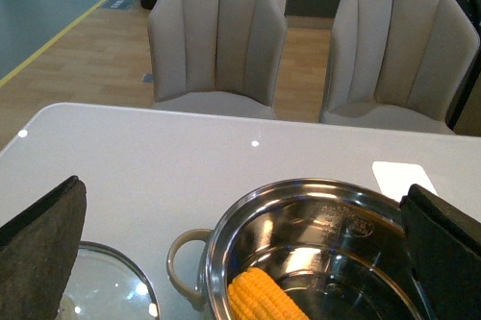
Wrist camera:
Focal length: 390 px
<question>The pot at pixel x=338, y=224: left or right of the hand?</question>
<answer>right</answer>
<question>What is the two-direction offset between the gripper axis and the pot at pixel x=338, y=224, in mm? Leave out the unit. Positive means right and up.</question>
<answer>[132, -240]</answer>
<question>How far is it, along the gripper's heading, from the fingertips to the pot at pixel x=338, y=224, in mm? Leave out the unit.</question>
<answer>216</answer>
